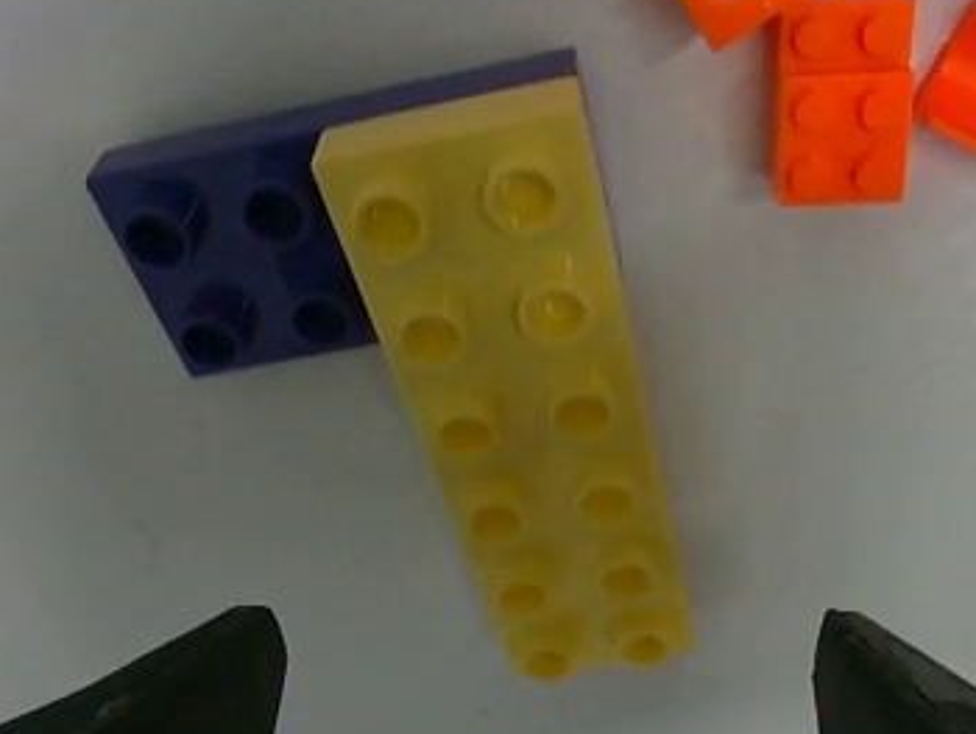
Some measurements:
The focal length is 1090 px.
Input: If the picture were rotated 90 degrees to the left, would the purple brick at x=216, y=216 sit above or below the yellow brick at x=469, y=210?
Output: below
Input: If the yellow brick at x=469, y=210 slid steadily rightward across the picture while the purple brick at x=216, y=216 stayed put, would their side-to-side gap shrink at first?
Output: no
